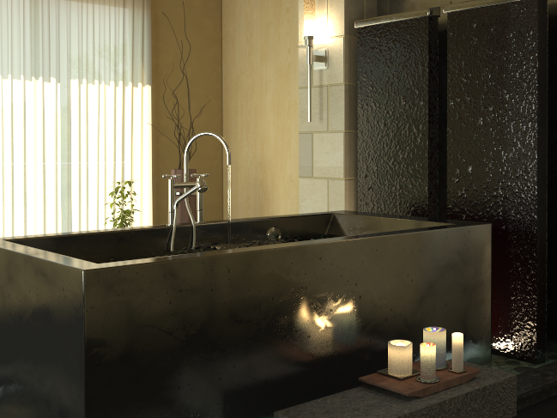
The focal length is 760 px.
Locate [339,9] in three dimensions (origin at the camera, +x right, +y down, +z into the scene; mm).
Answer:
(395, -1294, 4871)

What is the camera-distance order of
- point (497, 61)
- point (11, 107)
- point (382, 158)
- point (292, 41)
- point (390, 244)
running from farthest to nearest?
point (292, 41) > point (11, 107) > point (382, 158) > point (497, 61) > point (390, 244)

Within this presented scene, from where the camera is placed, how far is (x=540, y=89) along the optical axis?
3.80 meters

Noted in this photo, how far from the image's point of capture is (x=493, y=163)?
13.2ft

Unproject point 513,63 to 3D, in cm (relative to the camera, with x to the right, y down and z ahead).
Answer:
(123, -76, 389)

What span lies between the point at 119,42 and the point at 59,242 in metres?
2.88

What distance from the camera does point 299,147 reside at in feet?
17.2

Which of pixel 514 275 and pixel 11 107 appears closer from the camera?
pixel 514 275

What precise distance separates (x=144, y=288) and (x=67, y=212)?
335 cm

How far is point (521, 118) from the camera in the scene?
12.7ft

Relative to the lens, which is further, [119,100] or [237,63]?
[237,63]

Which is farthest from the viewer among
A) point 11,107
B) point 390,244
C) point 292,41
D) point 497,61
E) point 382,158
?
point 292,41

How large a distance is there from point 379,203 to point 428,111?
686 millimetres

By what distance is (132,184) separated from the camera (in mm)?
6000

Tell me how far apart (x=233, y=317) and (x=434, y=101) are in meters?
2.18

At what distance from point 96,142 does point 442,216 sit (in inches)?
106

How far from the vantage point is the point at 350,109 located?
194 inches

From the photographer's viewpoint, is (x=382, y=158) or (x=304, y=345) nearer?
(x=304, y=345)

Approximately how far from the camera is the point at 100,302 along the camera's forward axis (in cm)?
246

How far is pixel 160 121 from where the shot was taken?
6.16m

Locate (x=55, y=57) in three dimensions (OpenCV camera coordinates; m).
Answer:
(-1.61, -1.10, 5.56)

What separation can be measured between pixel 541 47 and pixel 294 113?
2341 millimetres

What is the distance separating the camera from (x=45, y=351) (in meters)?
2.67
